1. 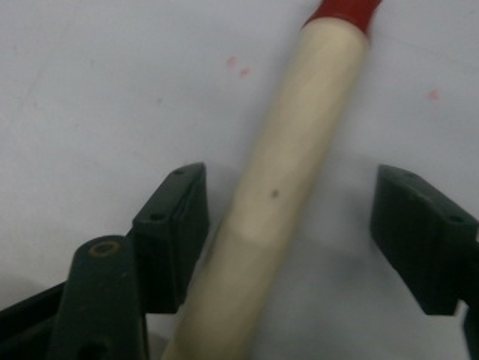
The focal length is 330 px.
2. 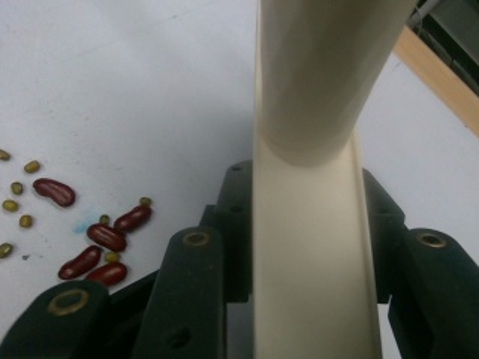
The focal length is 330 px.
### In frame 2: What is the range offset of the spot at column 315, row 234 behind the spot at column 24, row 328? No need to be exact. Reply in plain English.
by 22 millimeters

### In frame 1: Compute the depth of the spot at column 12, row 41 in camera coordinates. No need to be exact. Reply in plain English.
Depth: 147 millimeters.

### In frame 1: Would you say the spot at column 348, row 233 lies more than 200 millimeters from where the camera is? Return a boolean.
False

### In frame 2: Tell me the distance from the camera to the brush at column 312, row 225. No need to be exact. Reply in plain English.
Approximately 78 millimeters.

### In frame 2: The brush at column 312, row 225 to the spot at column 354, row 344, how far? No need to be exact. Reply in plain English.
~27 millimeters

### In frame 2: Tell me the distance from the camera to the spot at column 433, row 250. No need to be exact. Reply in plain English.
Roughly 64 millimeters from the viewpoint.

